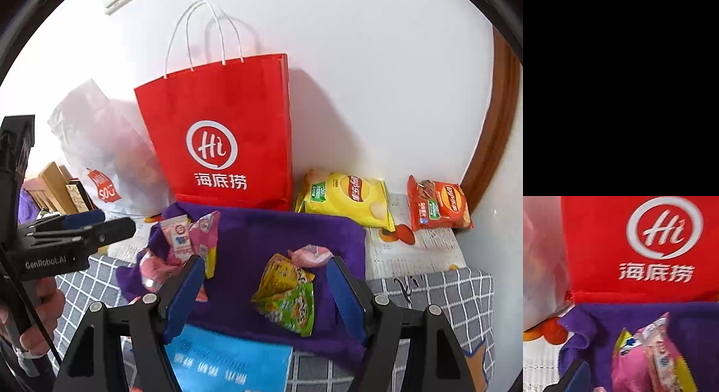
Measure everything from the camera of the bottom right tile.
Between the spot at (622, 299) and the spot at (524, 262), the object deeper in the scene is the spot at (622, 299).
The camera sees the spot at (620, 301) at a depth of 13.0 inches.
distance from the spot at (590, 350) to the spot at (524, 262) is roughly 5.5 inches
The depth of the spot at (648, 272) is 11.6 inches.
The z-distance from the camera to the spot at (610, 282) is 12.1 inches.
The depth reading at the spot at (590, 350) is 11.6 inches.
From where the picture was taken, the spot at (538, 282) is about 11.5 inches away.
